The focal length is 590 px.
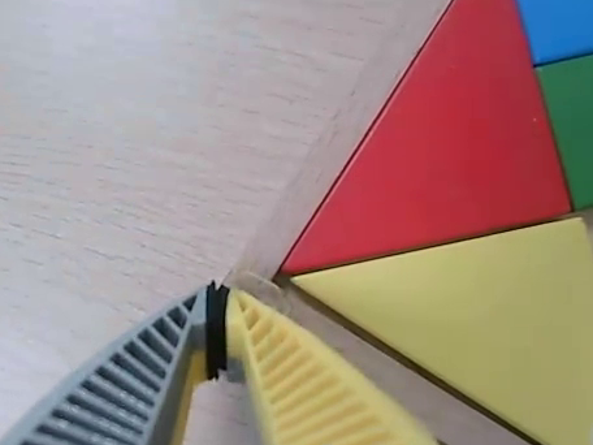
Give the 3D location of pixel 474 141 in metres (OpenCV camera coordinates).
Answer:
(0.041, -0.019, 0.141)

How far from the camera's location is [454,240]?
5.47 inches

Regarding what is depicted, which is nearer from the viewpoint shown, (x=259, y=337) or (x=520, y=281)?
(x=259, y=337)

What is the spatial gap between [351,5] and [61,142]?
0.263 feet

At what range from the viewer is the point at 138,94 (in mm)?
144

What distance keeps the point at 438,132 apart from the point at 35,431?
105 millimetres

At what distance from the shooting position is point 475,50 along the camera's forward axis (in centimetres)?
14.4

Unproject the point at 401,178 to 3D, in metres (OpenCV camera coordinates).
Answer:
(0.024, -0.010, 0.140)

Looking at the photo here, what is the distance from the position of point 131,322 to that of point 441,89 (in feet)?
0.301

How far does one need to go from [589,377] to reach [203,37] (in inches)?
4.72

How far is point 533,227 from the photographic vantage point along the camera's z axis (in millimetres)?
141

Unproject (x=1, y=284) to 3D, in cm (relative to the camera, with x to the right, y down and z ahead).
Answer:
(-7.1, 1.5, 13.7)

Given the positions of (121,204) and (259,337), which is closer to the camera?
(259,337)

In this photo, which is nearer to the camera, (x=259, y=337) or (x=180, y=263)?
(x=259, y=337)

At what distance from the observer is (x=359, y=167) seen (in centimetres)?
14.0

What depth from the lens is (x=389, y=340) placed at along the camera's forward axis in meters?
0.136

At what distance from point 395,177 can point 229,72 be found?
1.91 inches

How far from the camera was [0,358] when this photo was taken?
0.445 ft

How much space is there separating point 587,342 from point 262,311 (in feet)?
0.245

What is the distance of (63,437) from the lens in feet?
0.271

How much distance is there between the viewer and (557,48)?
144 millimetres
